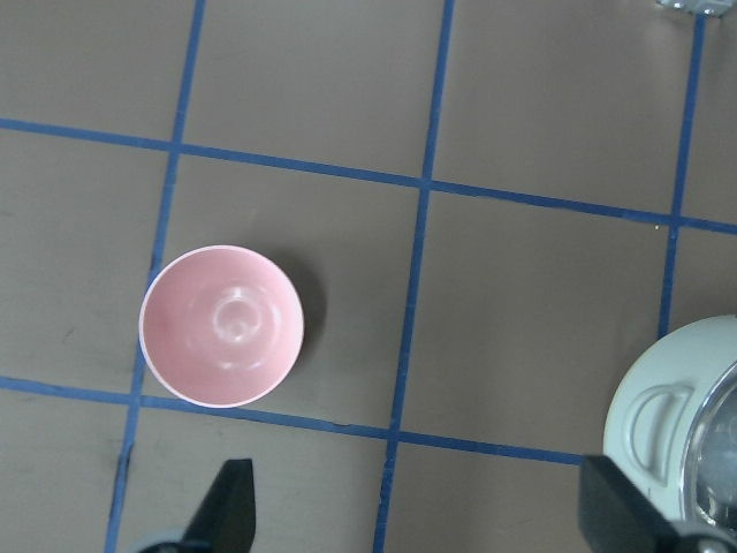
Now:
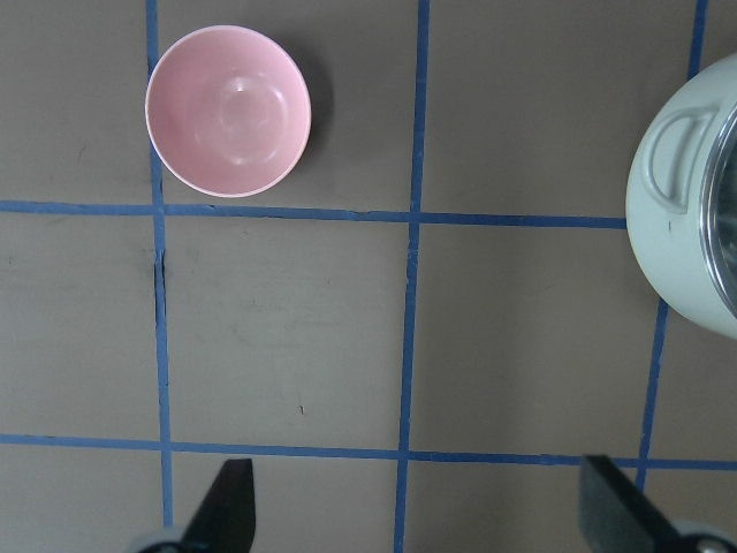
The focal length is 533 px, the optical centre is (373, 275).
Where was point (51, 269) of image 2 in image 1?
[10, 449]
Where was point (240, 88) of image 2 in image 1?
[236, 296]
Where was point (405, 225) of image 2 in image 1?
[384, 442]
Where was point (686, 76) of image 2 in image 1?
[658, 334]
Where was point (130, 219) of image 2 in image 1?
[104, 406]
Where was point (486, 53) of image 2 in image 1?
[474, 287]
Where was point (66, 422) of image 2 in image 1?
out of view
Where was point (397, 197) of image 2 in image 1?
[378, 413]
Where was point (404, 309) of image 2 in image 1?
[374, 531]
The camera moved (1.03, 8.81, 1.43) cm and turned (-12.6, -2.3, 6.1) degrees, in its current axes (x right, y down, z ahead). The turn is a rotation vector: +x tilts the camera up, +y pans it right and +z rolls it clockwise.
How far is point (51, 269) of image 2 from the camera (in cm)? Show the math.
Same point in image 1: (10, 449)
Lens distortion: small
With the camera's turn undone = (10, 449) rotated by (12.6, 2.3, -6.1) degrees = (71, 357)
Shift in y = 357 − 269 = 88 px
Pixels from centre = 357 − 275 = 82 px
Depth = (focal length × move down − pixels from centre × move ahead) / shift = (533 × 8.81 − 82 × 1.43) / 88 = (4695.73 − 117.26) / 88 = 4578.47 / 88 = 52.0 cm
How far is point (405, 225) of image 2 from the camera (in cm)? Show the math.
Same point in image 1: (384, 442)
Lens distortion: small
With the camera's turn undone = (384, 442) rotated by (12.6, 2.3, -6.1) degrees = (415, 317)
Shift in y = 317 − 225 = 92 px
Pixels from centre = 317 − 275 = 42 px
Depth = (focal length × move down − pixels from centre × move ahead) / shift = (533 × 8.81 − 42 × 1.43) / 92 = (4695.73 − 60.06) / 92 = 4635.67 / 92 = 50.4 cm
